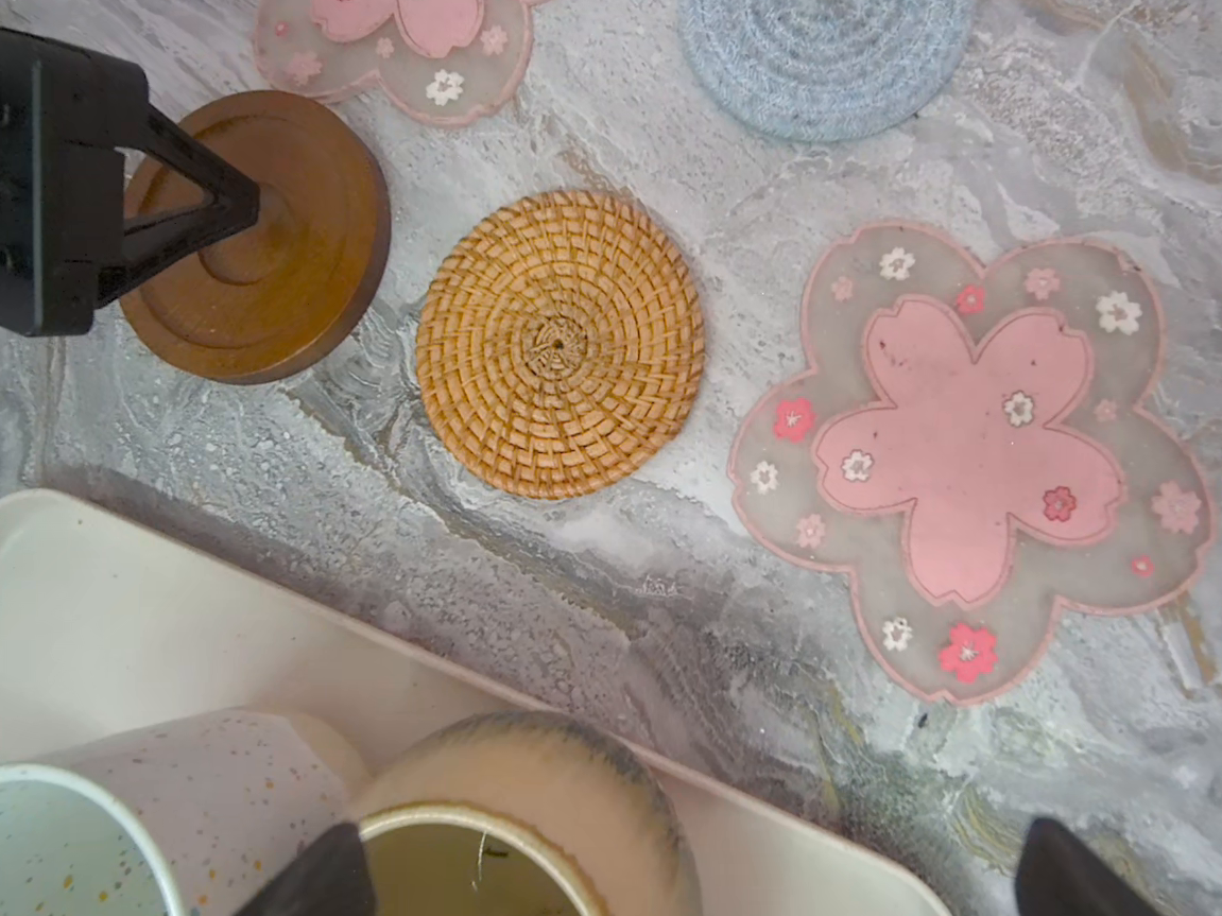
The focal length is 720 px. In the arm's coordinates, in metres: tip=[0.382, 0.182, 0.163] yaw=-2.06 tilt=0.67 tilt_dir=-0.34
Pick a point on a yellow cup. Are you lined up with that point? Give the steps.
Yellow cup: pixel (535, 791)
Where the gripper would land if lowered vertically: (729, 706)
Offset right in the picture ≈ -0.041 m
Offset up in the picture ≈ -0.007 m
Picture right, in the arm's axes = (cos(yaw), sin(yaw)) = (cos(-2.06), sin(-2.06)) = (-0.470, -0.883)
Picture up, in the arm's axes = (-sin(yaw), cos(yaw)) = (0.883, -0.470)
Move = offset right × picture right + offset up × picture up = -0.041 × (-0.470, -0.883) + (-0.007) × (0.883, -0.470) = (0.013, 0.039) m
New position = tip + move = (0.382, 0.182) + (0.013, 0.039) = (0.395, 0.221) m
Distance to move = √(0.013² + 0.039²) = 0.041 m
Lined up (within 0.02 m)? 0.041 ≥ 0.02, so no
